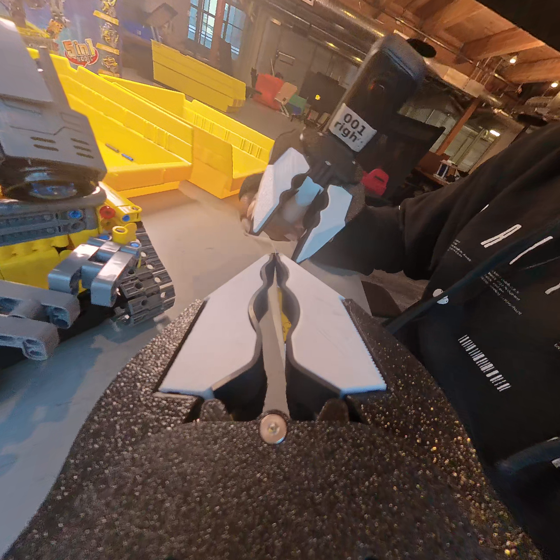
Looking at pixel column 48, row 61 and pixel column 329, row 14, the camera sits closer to pixel column 48, row 61.
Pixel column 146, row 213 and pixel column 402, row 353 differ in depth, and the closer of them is pixel column 402, row 353.
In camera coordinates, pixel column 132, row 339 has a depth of 20 cm.
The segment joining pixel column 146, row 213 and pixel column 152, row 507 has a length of 37 cm.
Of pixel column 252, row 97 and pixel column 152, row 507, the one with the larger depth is pixel column 252, row 97.
